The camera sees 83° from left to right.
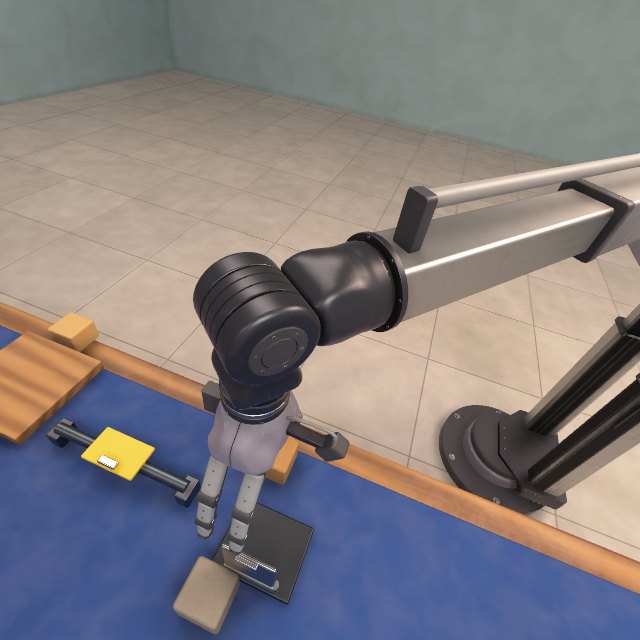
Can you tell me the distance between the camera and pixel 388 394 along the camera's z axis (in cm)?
176.4

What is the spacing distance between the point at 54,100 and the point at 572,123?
6234mm

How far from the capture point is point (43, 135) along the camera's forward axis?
3418 mm

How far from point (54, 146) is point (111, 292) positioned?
2.26 meters

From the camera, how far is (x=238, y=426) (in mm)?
303

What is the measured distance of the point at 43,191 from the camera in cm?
270.3

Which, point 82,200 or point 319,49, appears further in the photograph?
point 319,49

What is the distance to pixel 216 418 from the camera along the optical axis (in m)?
0.33

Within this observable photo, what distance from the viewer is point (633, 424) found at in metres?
1.02

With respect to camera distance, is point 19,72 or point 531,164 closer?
point 19,72

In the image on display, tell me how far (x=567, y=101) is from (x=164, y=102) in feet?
16.47

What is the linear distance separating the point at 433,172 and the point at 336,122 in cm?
172.4

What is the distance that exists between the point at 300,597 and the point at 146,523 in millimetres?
246

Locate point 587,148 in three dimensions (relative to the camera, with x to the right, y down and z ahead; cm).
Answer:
(345.1, -221.2, 467.5)

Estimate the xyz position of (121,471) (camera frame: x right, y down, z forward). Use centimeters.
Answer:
(-29.5, 22.5, 53.8)

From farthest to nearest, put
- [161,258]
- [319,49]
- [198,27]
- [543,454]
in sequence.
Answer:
[198,27] > [319,49] > [161,258] > [543,454]

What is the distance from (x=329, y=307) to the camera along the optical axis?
0.790 feet

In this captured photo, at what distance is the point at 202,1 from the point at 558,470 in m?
6.85

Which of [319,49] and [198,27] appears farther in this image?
[198,27]

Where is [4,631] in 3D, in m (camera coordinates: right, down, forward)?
(-0.379, 0.374, 0.436)

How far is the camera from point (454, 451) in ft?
5.04

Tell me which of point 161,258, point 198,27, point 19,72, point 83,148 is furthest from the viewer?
point 198,27

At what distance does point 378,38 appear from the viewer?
471.9 cm
